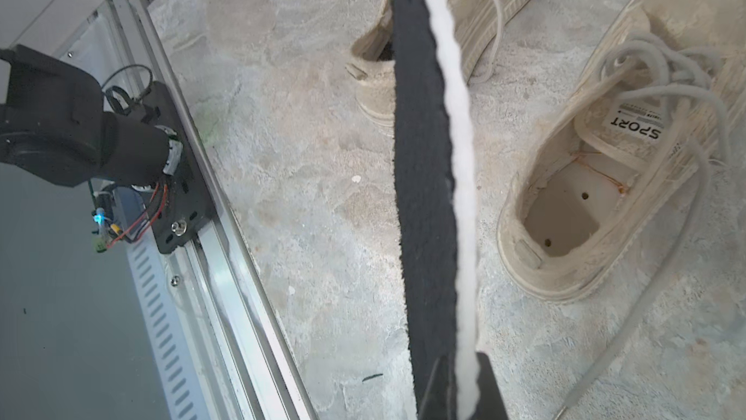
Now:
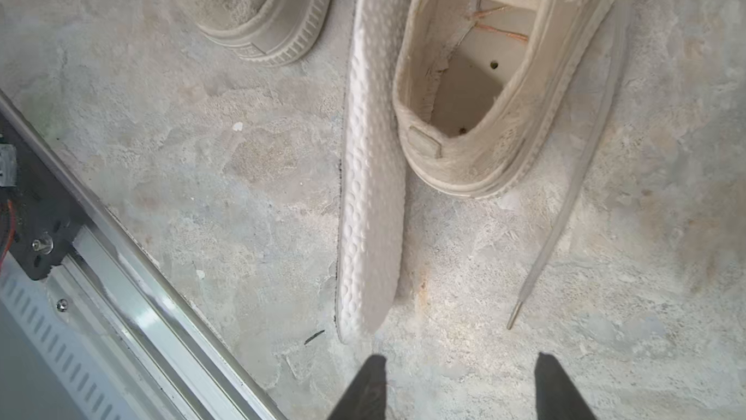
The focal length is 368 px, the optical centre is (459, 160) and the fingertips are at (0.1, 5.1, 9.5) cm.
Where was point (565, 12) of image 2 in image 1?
[656, 181]
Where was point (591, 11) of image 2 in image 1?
[676, 178]
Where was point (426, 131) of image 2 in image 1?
[533, 247]
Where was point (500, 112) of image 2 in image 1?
[593, 245]
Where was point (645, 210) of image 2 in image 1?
[696, 357]
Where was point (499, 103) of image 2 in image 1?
[593, 239]
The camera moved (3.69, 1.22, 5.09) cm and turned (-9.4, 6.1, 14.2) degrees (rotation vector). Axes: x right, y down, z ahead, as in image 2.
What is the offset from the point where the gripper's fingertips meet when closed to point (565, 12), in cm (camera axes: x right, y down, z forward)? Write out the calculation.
Match in image 1: (656, 181)
Lens distortion: small, but non-square pixels can throw off triangulation
Depth ~ 16.4 cm
Right of the camera ~ 4.8 cm
Down from the camera ~ -6.2 cm
From the fingertips = (right, down, depth) - fingertips = (4.8, -6.2, 16.4) - (0.1, 5.1, 9.5) = (4.7, -11.3, 6.9) cm
Would closing now pinch that exact spot? no
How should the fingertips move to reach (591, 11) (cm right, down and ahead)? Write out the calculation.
Match in image 1: (676, 178)
Lens distortion: small, but non-square pixels can throw off triangulation
Depth ~ 19.8 cm
Right of the camera ~ 7.1 cm
Down from the camera ~ -7.5 cm
From the fingertips = (right, down, depth) - fingertips = (7.1, -7.5, 19.8) - (0.1, 5.1, 9.5) = (7.0, -12.6, 10.3) cm
Would closing now pinch that exact spot? no
